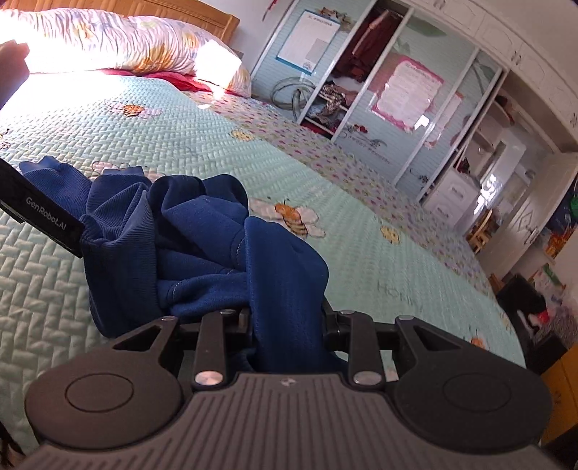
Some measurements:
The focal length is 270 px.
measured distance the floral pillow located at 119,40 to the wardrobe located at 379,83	79 inches
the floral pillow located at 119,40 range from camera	24 inches
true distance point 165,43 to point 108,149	29 inches
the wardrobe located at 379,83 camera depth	77 inches
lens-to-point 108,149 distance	17 inches
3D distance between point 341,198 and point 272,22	85 inches
